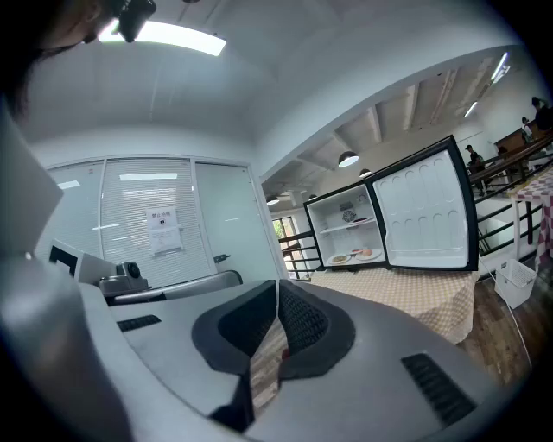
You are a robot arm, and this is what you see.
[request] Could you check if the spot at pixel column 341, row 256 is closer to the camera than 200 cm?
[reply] Yep
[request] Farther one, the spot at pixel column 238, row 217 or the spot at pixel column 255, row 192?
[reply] The spot at pixel column 255, row 192
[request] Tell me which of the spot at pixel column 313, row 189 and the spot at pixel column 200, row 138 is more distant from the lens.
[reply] The spot at pixel column 313, row 189
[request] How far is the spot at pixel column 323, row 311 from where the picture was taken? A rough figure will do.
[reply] Approx. 6 cm
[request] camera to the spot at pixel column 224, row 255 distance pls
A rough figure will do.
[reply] Approx. 154 cm
